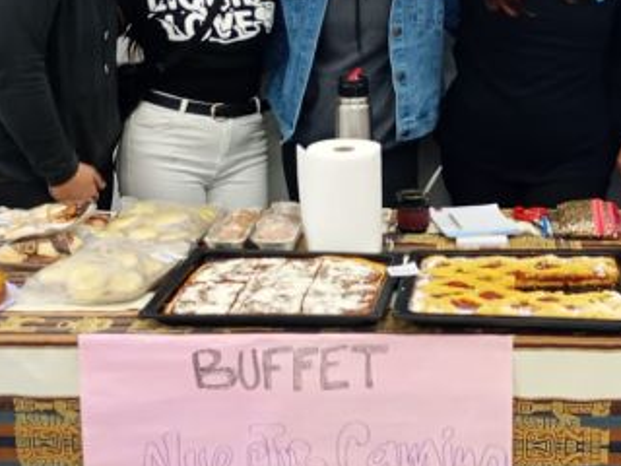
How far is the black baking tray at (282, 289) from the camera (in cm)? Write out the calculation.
Endpoints: (158, 287), (392, 291)
Physical size ≈ 35.2 cm
Size in pixels = √((392 − 158)² + (291 − 287)²) = 234 px
Focal length ≈ 1000 px
Distance from the camera = focal length × physical size ÷ size in pixels = 1000 × 35.2 ÷ 234 = 150.4 cm
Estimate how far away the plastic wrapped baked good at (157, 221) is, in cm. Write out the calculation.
Endpoints: (107, 219), (212, 223)
Physical size ≈ 20.2 cm
Size in pixels = √((212 − 107)² + (223 − 219)²) = 105 px
Distance from the camera = focal length × physical size ÷ size in pixels = 1000 × 20.2 ÷ 105 = 192.4 cm
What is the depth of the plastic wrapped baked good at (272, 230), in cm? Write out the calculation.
Endpoints: (250, 234), (301, 234)
Physical size ≈ 9.4 cm
Size in pixels = 301 − 250 = 51 px
Distance from the camera = focal length × physical size ÷ size in pixels = 1000 × 9.4 ÷ 51 = 184.3 cm
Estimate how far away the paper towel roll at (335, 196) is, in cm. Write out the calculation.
Endpoints: (340, 139), (340, 253)
Physical size ≈ 20.0 cm
Size in pixels = 253 − 139 = 114 px
Distance from the camera = focal length × physical size ÷ size in pixels = 1000 × 20.0 ÷ 114 = 175.4 cm
